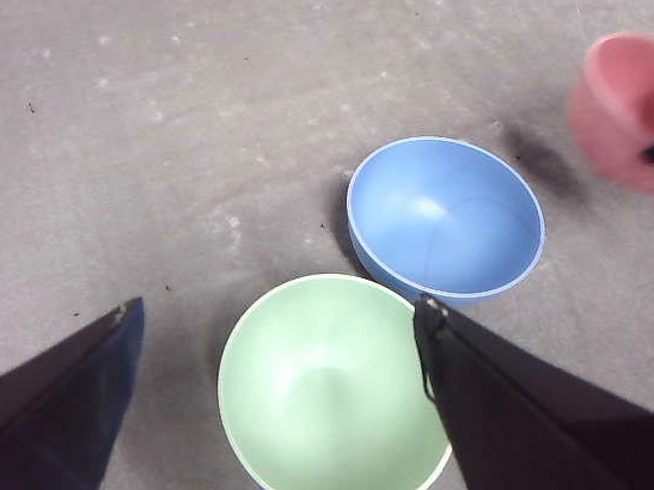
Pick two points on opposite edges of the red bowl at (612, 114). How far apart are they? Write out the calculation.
True size ≈ 12.1 cm
Edge pixels: (610, 35), (610, 178)
Size in the image = 178 - 35 = 143 px
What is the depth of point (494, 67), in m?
0.612
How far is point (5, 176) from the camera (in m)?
0.513
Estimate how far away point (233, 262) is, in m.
0.466
